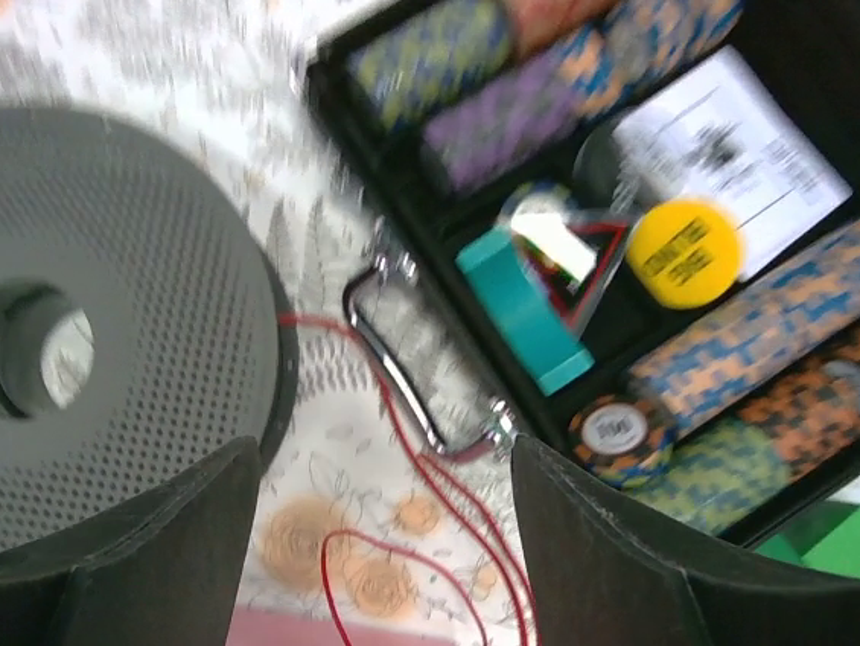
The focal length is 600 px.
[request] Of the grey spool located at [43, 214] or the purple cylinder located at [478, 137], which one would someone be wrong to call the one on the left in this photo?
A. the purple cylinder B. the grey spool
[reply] A
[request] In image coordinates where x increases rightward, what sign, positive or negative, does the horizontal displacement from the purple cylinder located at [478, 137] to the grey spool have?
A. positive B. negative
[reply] B
